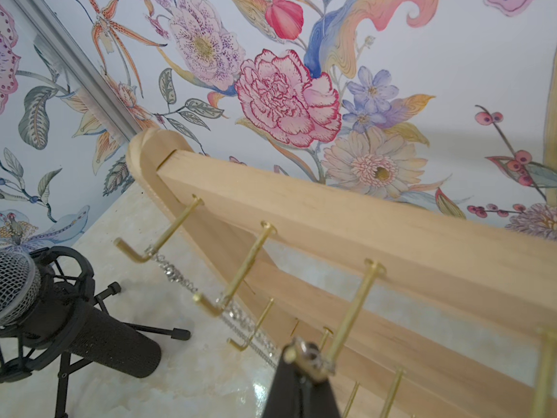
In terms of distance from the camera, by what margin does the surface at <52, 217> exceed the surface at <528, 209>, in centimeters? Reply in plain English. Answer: In this image, the surface at <52, 217> is behind the surface at <528, 209> by roughly 36 cm.
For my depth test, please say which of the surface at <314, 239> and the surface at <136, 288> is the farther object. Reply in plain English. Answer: Of the surface at <314, 239> and the surface at <136, 288>, the camera is farther from the surface at <136, 288>.
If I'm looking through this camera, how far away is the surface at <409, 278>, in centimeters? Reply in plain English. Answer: In this image, the depth of the surface at <409, 278> is roughly 8 cm.
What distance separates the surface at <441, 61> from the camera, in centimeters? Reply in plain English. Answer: The surface at <441, 61> sits 23 cm from the camera.
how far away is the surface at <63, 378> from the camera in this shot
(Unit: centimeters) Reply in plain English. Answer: The surface at <63, 378> has a depth from the camera of 40 cm.
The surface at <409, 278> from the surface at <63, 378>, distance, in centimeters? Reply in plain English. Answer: A straight line from the surface at <409, 278> to the surface at <63, 378> would be 44 cm long.
